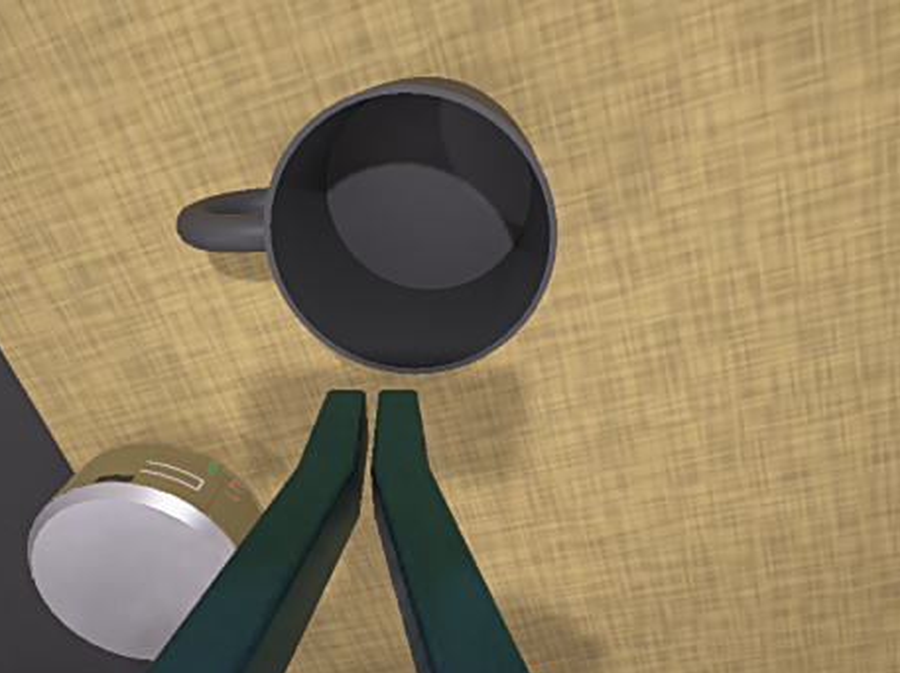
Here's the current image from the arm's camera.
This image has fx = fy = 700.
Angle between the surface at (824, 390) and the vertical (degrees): 90
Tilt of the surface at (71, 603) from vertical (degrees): 90
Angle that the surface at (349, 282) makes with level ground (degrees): 89
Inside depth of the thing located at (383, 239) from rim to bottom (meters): 0.061
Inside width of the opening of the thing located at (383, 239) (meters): 0.068
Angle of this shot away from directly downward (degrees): 23
